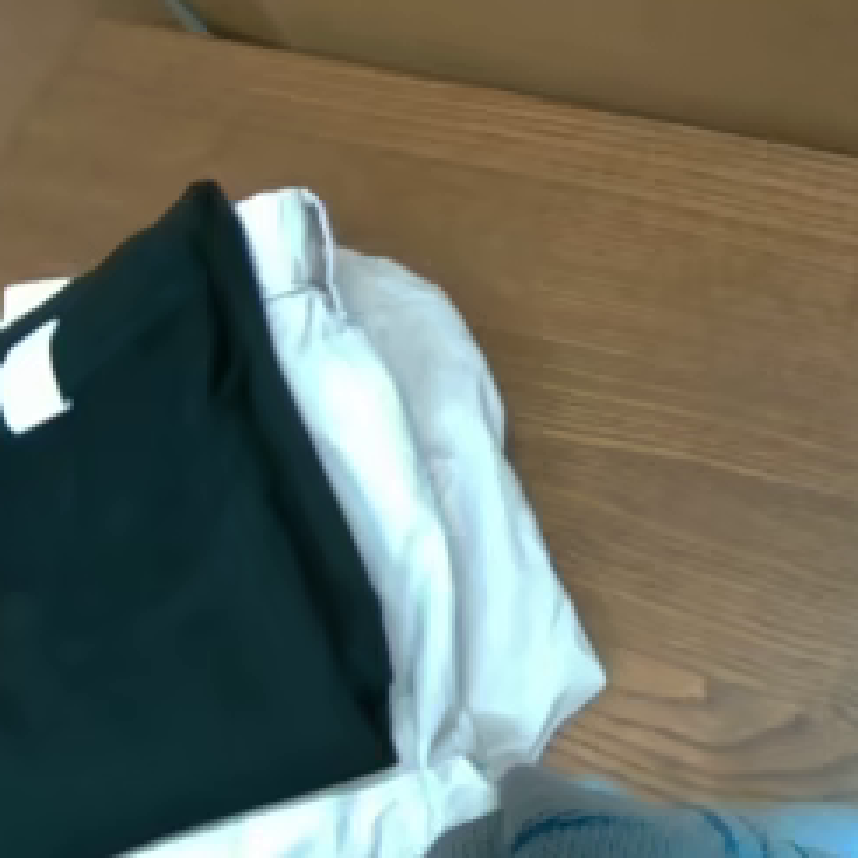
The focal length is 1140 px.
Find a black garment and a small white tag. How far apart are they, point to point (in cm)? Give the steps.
Black garment: pixel (117, 667), depth ≈ 37.3 cm
Small white tag: pixel (33, 397), depth ≈ 39.3 cm
Difference in the image plane ≈ 9.8 cm
Depth difference = 39.3 - 37.3 = 2.0 cm
Distance = √(difference in the image plane² + depth difference²) = √(9.8² + 2.0²) = 10.0 cm
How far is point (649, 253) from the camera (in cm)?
52.5
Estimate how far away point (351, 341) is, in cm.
42.2
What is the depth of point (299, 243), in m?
0.42
